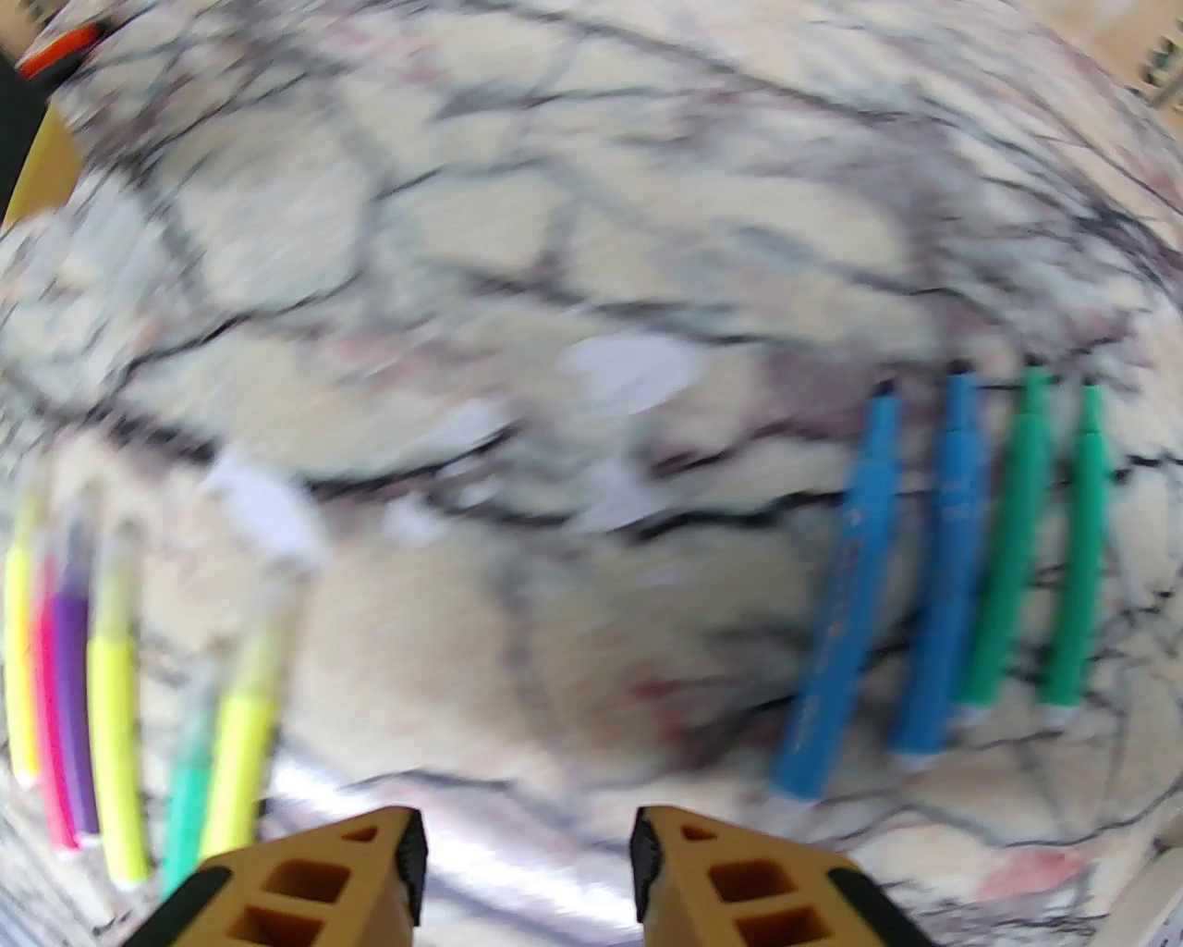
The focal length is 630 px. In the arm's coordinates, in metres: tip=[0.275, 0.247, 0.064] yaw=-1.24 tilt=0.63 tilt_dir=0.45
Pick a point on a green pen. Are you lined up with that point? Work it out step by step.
Green pen: pixel (1029, 455)
Where the gripper would land if it went straight down: (564, 703)
Gap right in the picture ~ 0.148 m
Gap up in the picture ~ 0.063 m
Picture right, in the arm's axes = (cos(yaw), sin(yaw)) = (cos(-1.24), sin(-1.24)) = (0.325, -0.946)
Picture up, in the arm's axes = (-sin(yaw), cos(yaw)) = (0.946, 0.325)
Move = gap right * picture right + gap up * picture up = 0.148 * (0.325, -0.946) + 0.063 * (0.946, 0.325) = (0.108, -0.120) m
Target = tip + move = (0.275, 0.247) + (0.108, -0.120) = (0.383, 0.127) m
Distance to move = sqrt(0.108**2 + (-0.120)**2) = 0.161 m
Lined up (within 0.02 m)? 0.161 >= 0.02, so no
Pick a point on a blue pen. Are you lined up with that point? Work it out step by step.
Blue pen: pixel (847, 616)
Where the gripper would land if it went straight down: (564, 703)
Gap right in the picture ~ 0.074 m
Gap up in the picture ~ 0.021 m
Picture right, in the arm's axes = (cos(yaw), sin(yaw)) = (cos(-1.24), sin(-1.24)) = (0.325, -0.946)
Picture up, in the arm's axes = (-sin(yaw), cos(yaw)) = (0.946, 0.325)
Move = gap right * picture right + gap up * picture up = 0.074 * (0.325, -0.946) + 0.021 * (0.946, 0.325) = (0.044, -0.063) m
Target = tip + move = (0.275, 0.247) + (0.044, -0.063) = (0.319, 0.184) m
Distance to move = sqrt(0.044**2 + (-0.063)**2) = 0.077 m
Lined up (within 0.02 m)? 0.077 >= 0.02, so no
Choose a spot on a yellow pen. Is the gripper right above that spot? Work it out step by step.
Yellow pen: pixel (116, 584)
Where the gripper would land if it went straight down: (564, 703)
Gap right in the picture ~ -0.147 m
Gap up in the picture ~ 0.027 m
Picture right, in the arm's axes = (cos(yaw), sin(yaw)) = (cos(-1.24), sin(-1.24)) = (0.325, -0.946)
Picture up, in the arm's axes = (-sin(yaw), cos(yaw)) = (0.946, 0.325)
Move = gap right * picture right + gap up * picture up = -0.147 * (0.325, -0.946) + 0.027 * (0.946, 0.325) = (-0.022, 0.148) m
Target = tip + move = (0.275, 0.247) + (-0.022, 0.148) = (0.253, 0.395) m
Distance to move = sqrt((-0.022)**2 + 0.148**2) = 0.150 m
Lined up (within 0.02 m)? 0.150 >= 0.02, so no
